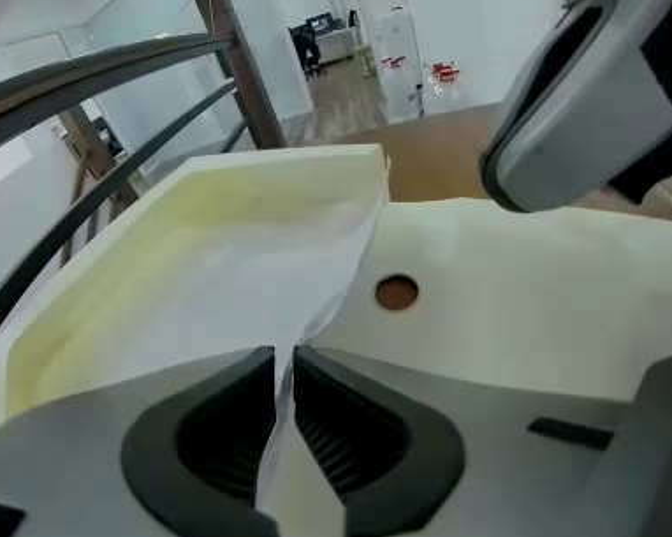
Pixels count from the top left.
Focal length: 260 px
Question: Locate the thin sheet and estimate the distance from the camera (m).
Answer: <257, 287>, 0.176 m

Question: For this image, determine the depth of point <159, 78>. Give it in m.
Answer: 2.248 m

Question: What depth does the camera see point <264, 310> at in m?
Answer: 0.161 m

